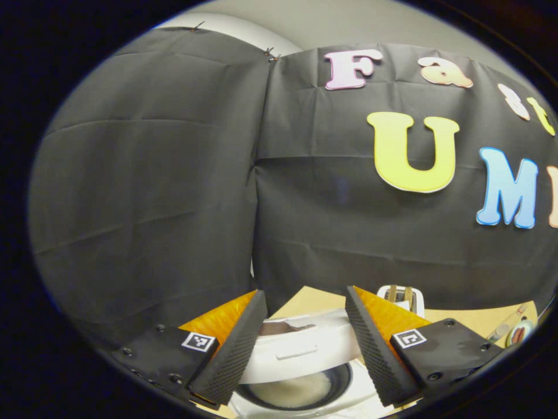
> Could you tell me how far apart the spot at (409,170) and the spot at (260,115) really are? (in centimetres)
74.2 cm
> Does the spot at (353,213) lie farther from the camera than the spot at (260,115)? Return a boolean.
False
> How much distance separates the camera from the spot at (343,104)? (in centimetres)
60.4 cm
